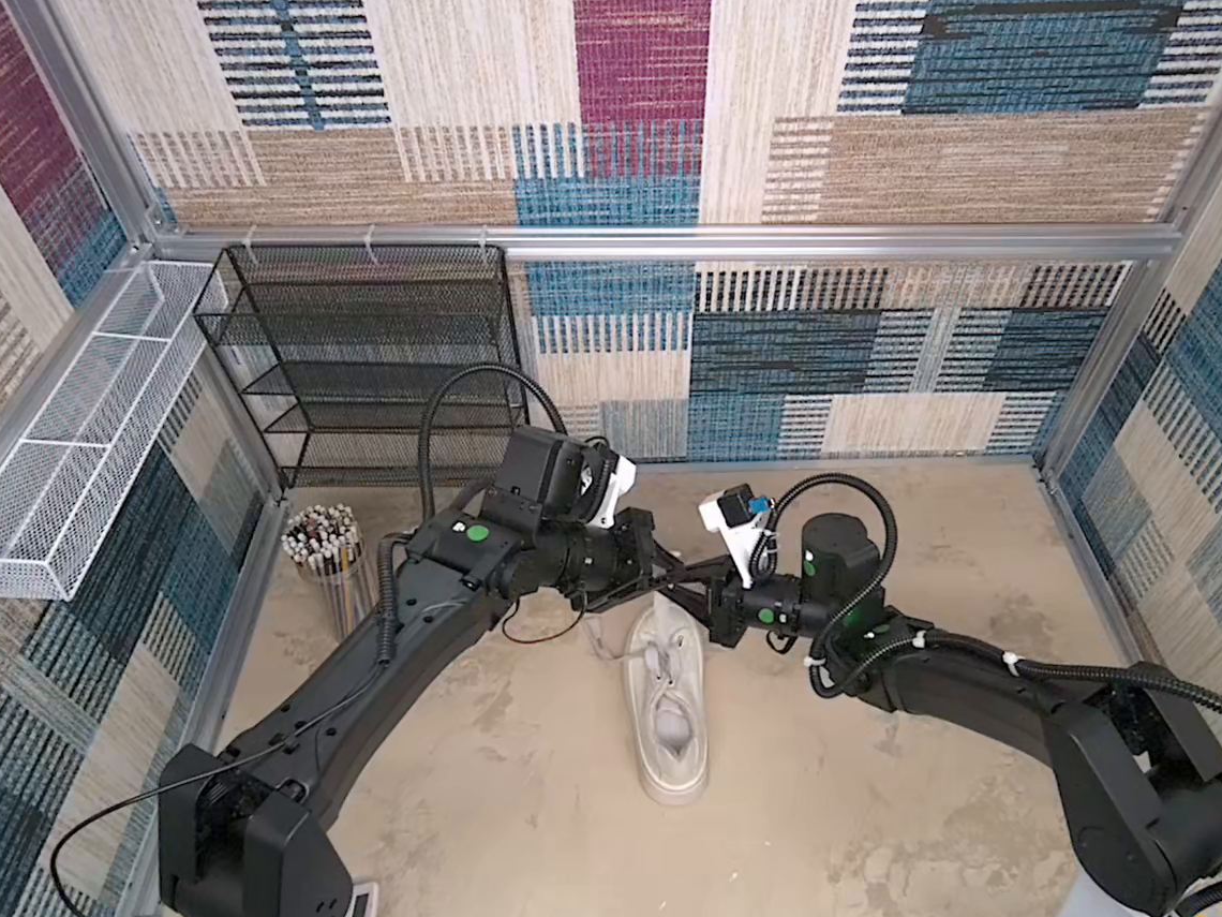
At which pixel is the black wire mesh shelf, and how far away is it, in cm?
(341, 357), 109.9 cm
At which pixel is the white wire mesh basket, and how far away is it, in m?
(45, 507), 0.730 m
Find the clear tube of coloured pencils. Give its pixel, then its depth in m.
(314, 536), 0.906 m
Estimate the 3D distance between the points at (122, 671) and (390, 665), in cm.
58.5
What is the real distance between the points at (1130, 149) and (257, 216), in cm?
98.9
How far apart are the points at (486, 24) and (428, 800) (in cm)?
80.2
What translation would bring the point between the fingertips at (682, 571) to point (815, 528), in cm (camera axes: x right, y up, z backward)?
11.6, 4.0, 5.4
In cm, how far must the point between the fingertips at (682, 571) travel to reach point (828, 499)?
15.2
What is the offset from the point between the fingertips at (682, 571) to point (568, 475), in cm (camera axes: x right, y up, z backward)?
-9.7, 7.9, 14.5
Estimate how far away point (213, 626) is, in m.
1.105
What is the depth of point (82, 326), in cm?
82.6
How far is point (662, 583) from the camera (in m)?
0.740
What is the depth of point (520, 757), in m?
0.938
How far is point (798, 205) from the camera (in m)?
0.950
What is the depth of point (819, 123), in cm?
87.6
